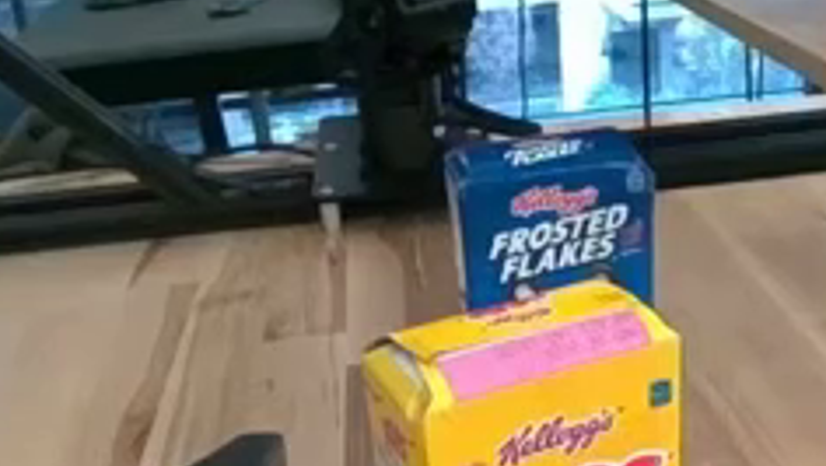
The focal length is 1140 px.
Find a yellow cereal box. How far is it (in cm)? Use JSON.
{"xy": [523, 390], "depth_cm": 27.1}
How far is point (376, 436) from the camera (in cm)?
29.4
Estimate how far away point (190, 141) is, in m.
1.11
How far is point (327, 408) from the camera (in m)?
0.52
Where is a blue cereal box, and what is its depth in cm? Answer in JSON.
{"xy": [547, 194], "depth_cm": 42.4}
